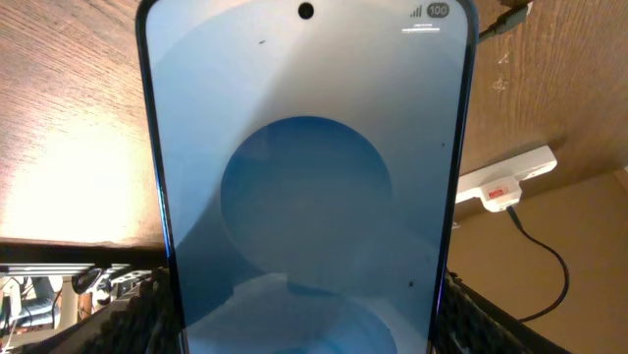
end effector tip to the phone at 306,92 distance: 6cm
range to the white adapter at 489,185 from gripper tips: 42cm
